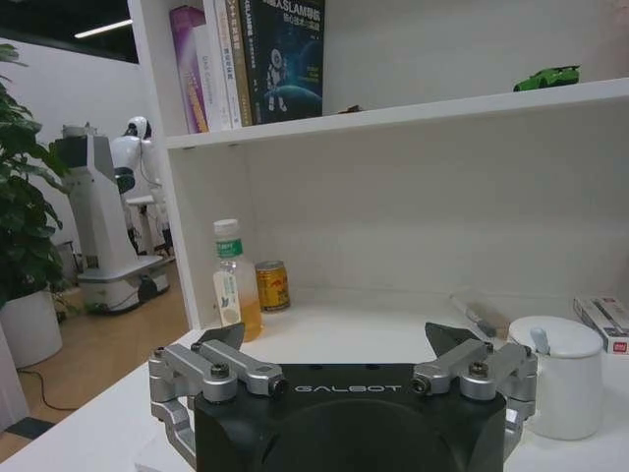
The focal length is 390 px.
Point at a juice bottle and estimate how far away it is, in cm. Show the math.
Position in the image: (234, 275)
Endpoints: (214, 283), (255, 278)
Size in the image = sqrt((255 - 214)^2 + (283 - 278)^2) = 41 px
True size: about 6.7 cm
Depth = focal length * true size / size in the image = 390 * 6.7 / 41 = 63.7 cm
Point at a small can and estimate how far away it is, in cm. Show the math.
Position in the image: (271, 274)
Endpoints: (270, 261), (275, 310)
Size in the image = sqrt((275 - 270)^2 + (310 - 261)^2) = 49 px
True size: about 9.7 cm
Depth = focal length * true size / size in the image = 390 * 9.7 / 49 = 77.2 cm
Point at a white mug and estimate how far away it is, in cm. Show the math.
Position in the image: (568, 402)
Endpoints: (555, 318), (557, 439)
Size in the image = sqrt((557 - 555)^2 + (439 - 318)^2) = 121 px
True size: about 12.1 cm
Depth = focal length * true size / size in the image = 390 * 12.1 / 121 = 39.0 cm
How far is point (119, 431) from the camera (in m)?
0.461
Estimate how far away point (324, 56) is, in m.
0.730
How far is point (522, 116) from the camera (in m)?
0.631
